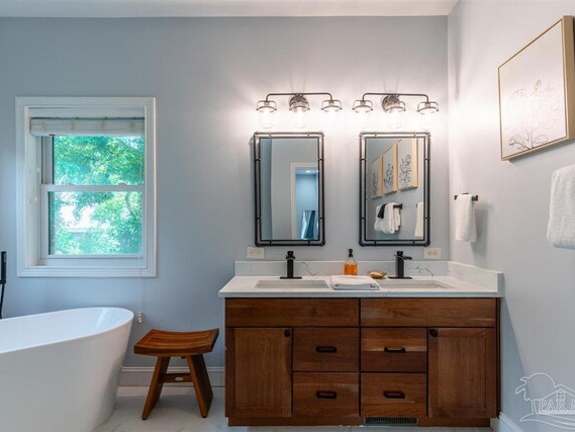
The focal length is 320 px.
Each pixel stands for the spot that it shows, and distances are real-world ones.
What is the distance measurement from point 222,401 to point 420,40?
295 centimetres

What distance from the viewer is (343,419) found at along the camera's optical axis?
1.83m

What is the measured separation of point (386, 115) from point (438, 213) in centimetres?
82

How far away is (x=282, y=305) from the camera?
71.4 inches

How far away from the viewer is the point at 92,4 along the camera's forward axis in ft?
7.49

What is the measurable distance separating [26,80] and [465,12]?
10.4 feet

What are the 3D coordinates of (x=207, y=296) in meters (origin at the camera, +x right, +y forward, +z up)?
(-0.59, 2.38, -0.60)

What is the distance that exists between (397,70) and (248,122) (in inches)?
46.1

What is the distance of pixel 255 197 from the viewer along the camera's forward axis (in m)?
2.38

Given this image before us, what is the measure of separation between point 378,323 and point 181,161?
1741mm

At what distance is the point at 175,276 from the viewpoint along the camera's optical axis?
239 centimetres

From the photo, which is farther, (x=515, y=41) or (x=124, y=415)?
(x=124, y=415)

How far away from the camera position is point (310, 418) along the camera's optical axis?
1.86 m

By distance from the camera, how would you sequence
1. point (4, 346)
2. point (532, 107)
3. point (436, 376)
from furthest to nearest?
point (4, 346) → point (436, 376) → point (532, 107)

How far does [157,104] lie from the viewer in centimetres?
240

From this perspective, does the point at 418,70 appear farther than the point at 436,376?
Yes

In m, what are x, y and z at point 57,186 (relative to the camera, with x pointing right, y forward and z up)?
(-1.81, 2.55, 0.23)

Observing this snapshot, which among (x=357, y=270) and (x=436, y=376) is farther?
(x=357, y=270)

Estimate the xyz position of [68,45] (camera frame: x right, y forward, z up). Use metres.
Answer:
(-1.63, 2.41, 1.27)

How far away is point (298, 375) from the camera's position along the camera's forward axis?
1.80m

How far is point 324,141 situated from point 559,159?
4.48ft

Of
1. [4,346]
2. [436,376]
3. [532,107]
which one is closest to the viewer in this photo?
[532,107]

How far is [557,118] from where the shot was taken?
4.49 feet
